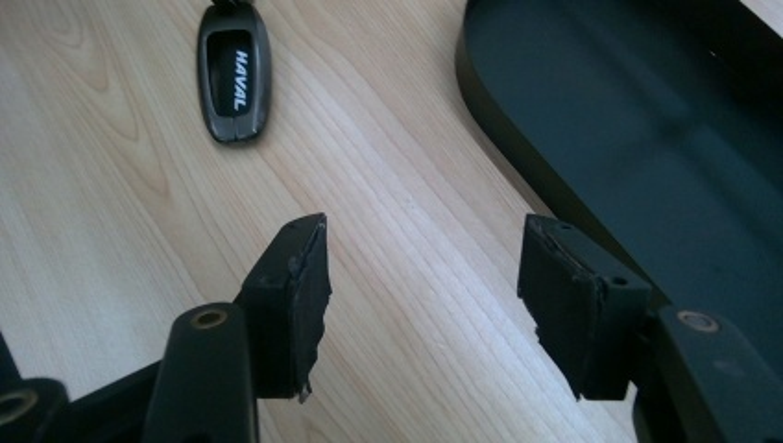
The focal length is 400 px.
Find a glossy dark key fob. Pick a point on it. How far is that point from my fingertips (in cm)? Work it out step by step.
Where the fingertips would meet: pixel (422, 244), depth: about 11.2 cm
Glossy dark key fob: pixel (235, 56), depth: about 22.6 cm
Ahead = object depth - fingertip depth = 22.6 - 11.2 = 11.4 cm
Right of the fingertips: about -9.7 cm
Down from the fingertips: about -10.0 cm
Distance = sqrt(ahead^2 + right^2 + down^2) = sqrt(11.4^2 + (-9.7)^2 + (-10.0)^2) = 18.0 cm
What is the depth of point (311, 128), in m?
0.231
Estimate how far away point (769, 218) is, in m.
0.221
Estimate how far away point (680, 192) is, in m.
0.225
